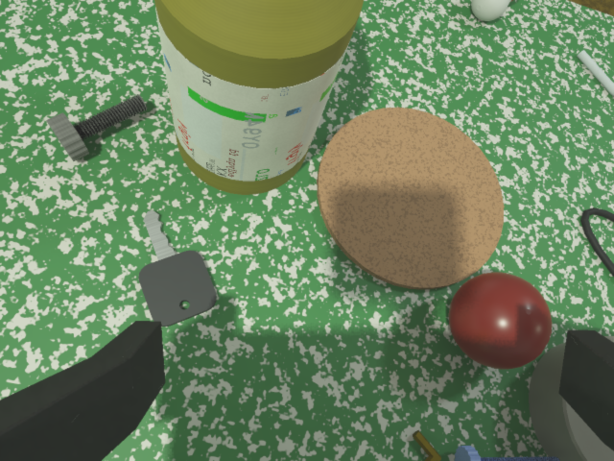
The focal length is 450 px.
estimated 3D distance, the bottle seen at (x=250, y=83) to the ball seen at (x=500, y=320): 12 cm.
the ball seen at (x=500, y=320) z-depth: 17 cm.
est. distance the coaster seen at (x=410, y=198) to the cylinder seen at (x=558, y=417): 11 cm.
